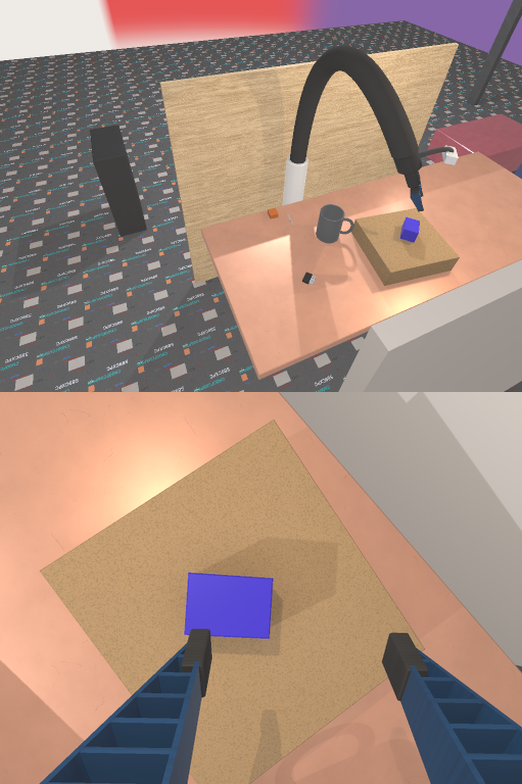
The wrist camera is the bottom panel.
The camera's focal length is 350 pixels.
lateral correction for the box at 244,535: Left
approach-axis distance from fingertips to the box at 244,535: 15.7 centimeters
